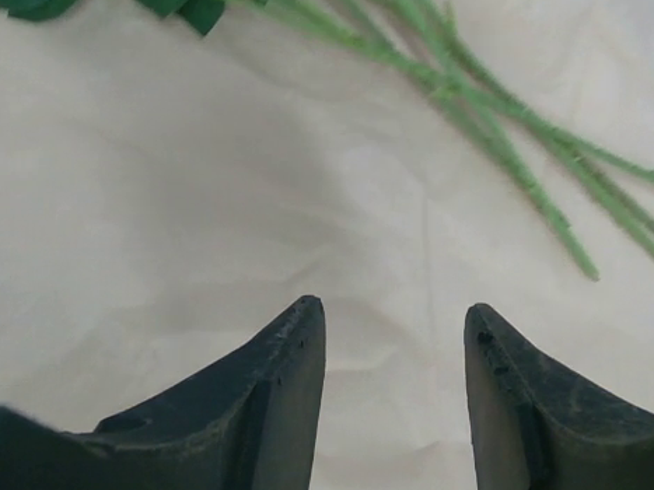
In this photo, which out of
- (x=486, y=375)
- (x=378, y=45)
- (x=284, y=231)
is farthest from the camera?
(x=284, y=231)

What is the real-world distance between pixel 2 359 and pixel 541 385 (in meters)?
0.253

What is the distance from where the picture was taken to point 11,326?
275 millimetres

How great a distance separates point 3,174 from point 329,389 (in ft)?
0.561

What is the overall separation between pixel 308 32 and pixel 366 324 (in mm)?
140

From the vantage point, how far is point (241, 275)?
286 millimetres

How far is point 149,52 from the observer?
28.1cm

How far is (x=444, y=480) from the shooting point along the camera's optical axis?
29.3cm

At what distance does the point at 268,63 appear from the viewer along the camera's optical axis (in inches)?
11.21

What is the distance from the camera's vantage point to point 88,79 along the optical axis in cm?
27.9

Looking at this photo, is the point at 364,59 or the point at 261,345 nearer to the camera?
the point at 261,345

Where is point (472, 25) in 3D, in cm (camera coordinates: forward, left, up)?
(29.3, -7.3, 10.9)

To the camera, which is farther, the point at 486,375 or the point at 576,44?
the point at 576,44

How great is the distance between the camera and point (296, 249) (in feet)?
0.946

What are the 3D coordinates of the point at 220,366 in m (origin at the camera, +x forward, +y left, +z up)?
(0.104, 0.017, -0.020)

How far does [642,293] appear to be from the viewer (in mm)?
306

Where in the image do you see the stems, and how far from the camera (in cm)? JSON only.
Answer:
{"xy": [509, 160], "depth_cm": 29.0}

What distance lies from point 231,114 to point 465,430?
190mm
